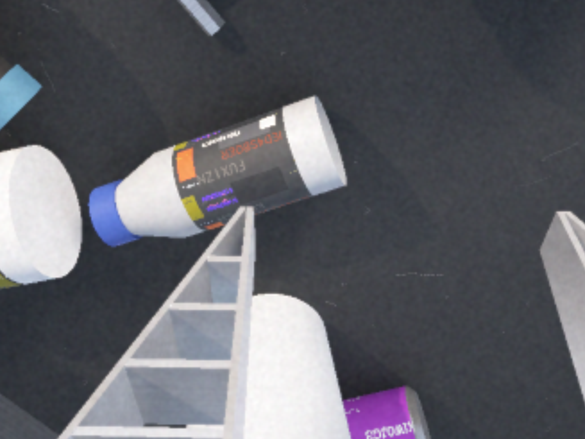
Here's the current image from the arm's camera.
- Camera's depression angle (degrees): 56°
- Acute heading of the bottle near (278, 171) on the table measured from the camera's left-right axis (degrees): 21°
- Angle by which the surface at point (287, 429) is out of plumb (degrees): 7°
